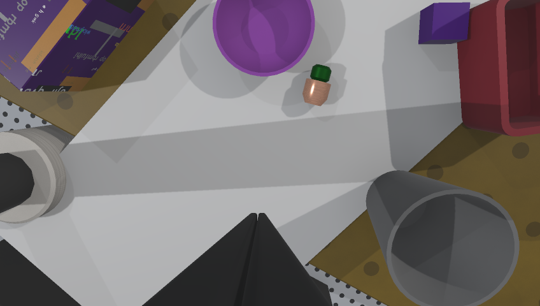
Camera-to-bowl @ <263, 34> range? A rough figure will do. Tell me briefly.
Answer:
I'd estimate 320 mm.
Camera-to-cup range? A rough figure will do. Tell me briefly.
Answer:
I'd estimate 304 mm.
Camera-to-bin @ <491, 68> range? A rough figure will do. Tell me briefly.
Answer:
I'd estimate 273 mm.
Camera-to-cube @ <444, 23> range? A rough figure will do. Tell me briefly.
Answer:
I'd estimate 290 mm.
